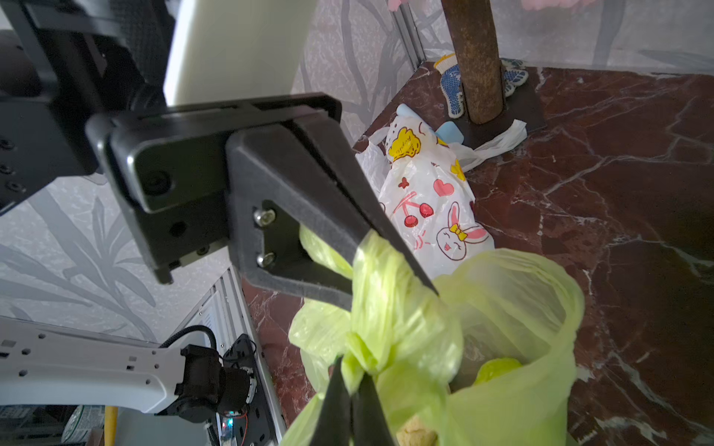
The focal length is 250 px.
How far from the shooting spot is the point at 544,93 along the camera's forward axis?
415 mm

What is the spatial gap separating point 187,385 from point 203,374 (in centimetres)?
2.8

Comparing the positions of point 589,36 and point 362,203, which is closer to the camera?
point 362,203

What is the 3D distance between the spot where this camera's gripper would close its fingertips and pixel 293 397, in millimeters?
390

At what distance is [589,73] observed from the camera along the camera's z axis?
0.387m

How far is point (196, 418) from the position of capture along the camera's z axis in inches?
14.56

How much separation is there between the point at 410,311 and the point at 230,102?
0.317 feet

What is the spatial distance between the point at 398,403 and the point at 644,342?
31.1cm

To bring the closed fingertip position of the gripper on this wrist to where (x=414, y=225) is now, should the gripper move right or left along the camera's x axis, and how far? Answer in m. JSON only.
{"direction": "right", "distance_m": 0.099}

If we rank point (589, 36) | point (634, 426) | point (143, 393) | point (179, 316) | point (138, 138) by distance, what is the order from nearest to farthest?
point (138, 138)
point (634, 426)
point (143, 393)
point (589, 36)
point (179, 316)

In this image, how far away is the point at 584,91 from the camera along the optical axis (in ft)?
1.246

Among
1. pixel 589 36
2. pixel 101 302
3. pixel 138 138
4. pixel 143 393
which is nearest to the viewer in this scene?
pixel 138 138

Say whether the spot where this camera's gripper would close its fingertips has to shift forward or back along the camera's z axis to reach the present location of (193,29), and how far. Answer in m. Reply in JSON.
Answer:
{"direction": "back", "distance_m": 0.018}

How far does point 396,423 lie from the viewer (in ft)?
0.269

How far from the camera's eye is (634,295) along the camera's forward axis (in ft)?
0.839

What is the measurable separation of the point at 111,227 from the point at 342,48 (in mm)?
619

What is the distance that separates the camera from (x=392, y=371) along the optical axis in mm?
83

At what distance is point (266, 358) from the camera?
476 millimetres

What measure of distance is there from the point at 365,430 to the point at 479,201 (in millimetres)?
394

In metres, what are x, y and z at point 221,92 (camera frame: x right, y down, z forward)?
(-0.048, -0.047, 0.095)

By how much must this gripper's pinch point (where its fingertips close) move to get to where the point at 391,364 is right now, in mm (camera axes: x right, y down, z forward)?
(13, -8, -13)

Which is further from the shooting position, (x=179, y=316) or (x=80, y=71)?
(x=179, y=316)

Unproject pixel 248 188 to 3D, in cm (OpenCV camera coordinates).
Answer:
(-3.4, -1.1, 8.6)

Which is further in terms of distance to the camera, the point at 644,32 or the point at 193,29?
the point at 644,32

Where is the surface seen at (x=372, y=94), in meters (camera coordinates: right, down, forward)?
(0.064, -0.328, 0.679)

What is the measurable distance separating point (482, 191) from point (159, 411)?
55.9 centimetres

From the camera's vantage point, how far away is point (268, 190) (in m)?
0.082
